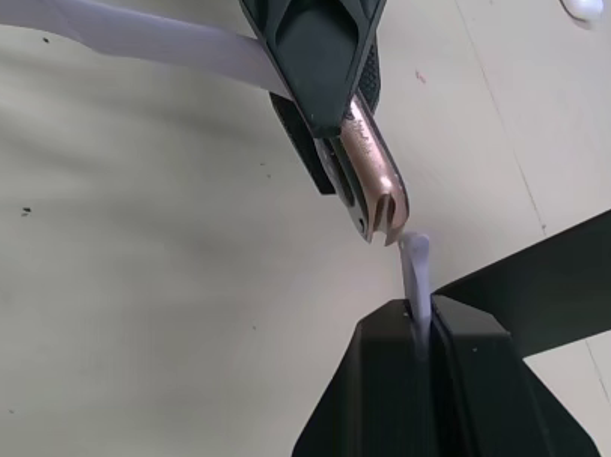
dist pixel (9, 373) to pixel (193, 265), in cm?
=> 6.0 cm
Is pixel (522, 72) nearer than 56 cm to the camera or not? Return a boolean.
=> true
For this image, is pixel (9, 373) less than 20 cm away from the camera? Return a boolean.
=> true
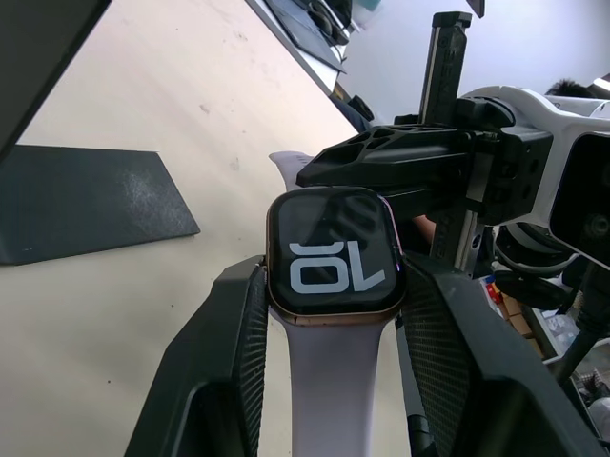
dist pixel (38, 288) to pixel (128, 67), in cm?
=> 18.5 cm
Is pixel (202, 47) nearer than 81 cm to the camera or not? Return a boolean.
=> true
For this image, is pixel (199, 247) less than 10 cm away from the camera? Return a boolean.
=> false
